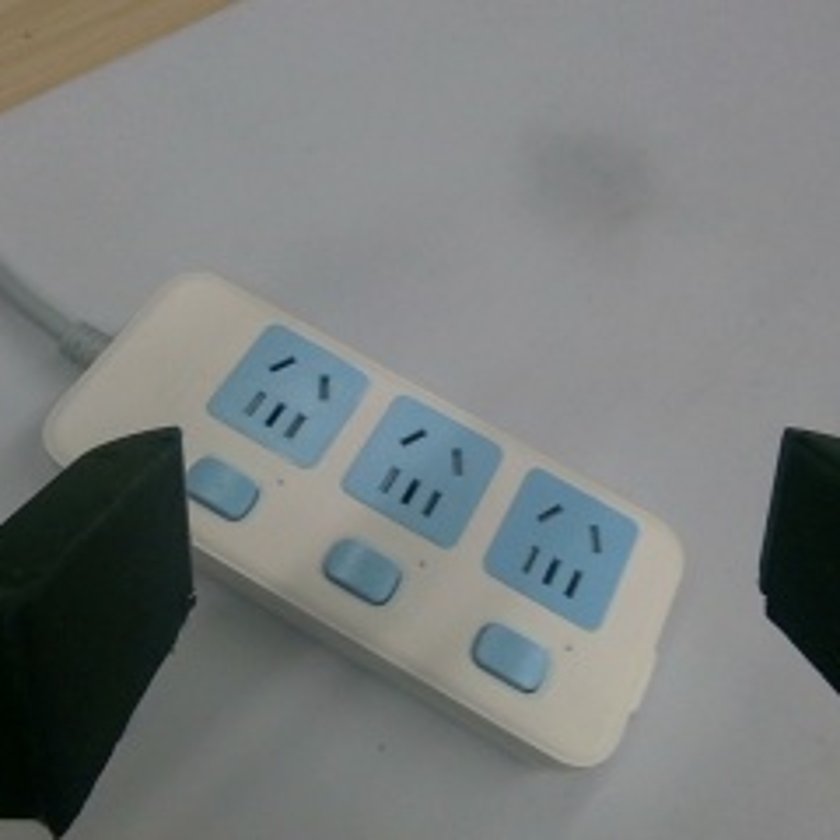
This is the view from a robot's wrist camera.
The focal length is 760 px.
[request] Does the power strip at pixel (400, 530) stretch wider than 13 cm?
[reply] No.
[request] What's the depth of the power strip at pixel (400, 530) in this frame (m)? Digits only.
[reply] 0.195
